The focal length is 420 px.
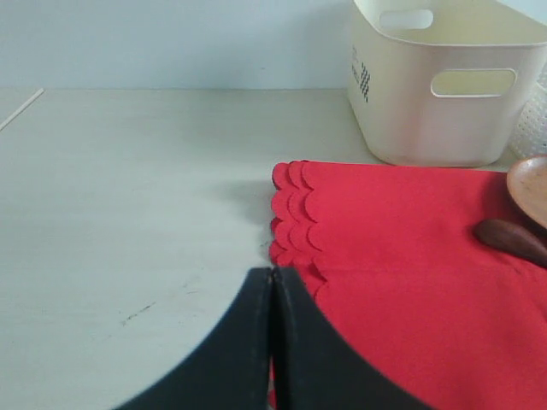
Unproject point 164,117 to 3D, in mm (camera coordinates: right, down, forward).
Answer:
(-150, -96, 587)

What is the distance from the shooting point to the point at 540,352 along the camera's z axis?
28.6cm

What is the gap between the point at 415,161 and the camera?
1.536ft

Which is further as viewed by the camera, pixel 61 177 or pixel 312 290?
pixel 61 177

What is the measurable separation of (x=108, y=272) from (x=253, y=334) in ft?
1.004

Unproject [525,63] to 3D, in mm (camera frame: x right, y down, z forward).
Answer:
(237, -115, 399)

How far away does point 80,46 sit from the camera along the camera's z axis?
627 mm

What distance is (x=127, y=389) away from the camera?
0.273 metres

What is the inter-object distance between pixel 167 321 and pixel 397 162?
300mm

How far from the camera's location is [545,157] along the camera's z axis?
0.456 meters

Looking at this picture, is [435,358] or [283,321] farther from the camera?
[435,358]

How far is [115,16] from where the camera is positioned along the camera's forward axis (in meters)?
0.603

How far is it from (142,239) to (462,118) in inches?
13.29

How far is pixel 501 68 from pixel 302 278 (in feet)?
0.893

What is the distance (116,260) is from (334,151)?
0.276 meters

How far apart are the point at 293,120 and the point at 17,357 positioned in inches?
16.07

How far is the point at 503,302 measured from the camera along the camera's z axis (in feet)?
1.047

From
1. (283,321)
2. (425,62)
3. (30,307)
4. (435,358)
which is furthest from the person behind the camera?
(425,62)

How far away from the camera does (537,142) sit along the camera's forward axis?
18.31 inches

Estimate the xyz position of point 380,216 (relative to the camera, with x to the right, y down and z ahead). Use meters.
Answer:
(0.102, 0.029, 0.397)

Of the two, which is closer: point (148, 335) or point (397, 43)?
point (148, 335)

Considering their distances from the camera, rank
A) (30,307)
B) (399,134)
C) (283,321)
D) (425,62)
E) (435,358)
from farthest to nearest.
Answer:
(399,134)
(425,62)
(30,307)
(435,358)
(283,321)

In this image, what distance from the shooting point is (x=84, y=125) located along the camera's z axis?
0.567 meters
